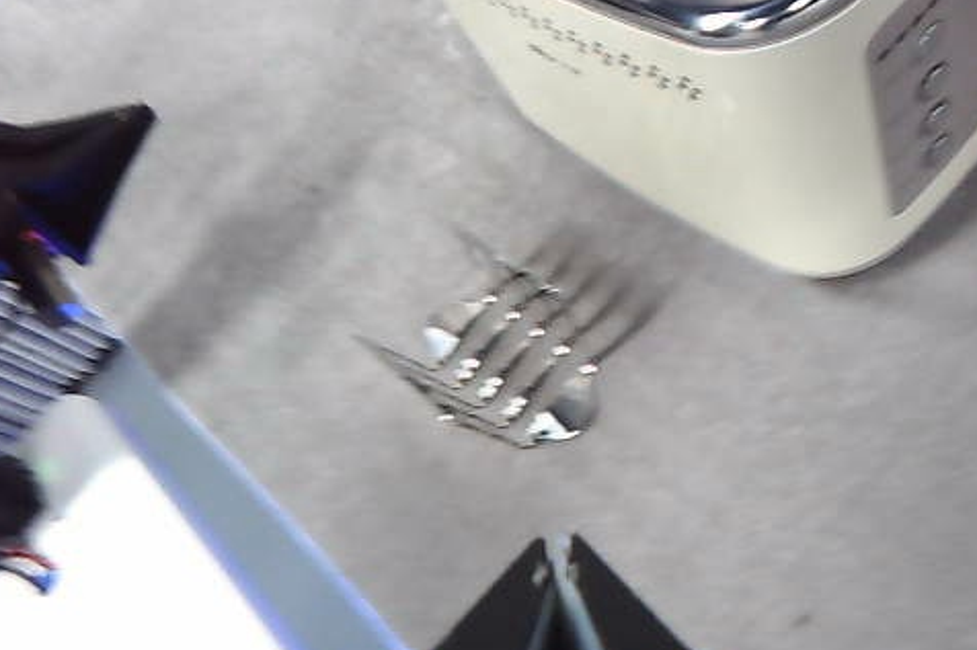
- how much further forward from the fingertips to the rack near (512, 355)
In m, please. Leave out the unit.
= 0.351
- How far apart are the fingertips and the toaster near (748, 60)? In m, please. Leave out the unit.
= 0.212
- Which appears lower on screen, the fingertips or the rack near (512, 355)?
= the fingertips
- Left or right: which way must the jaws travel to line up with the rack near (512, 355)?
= left
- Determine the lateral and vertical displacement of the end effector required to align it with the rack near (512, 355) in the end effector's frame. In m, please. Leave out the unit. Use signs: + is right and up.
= -0.024, -0.089
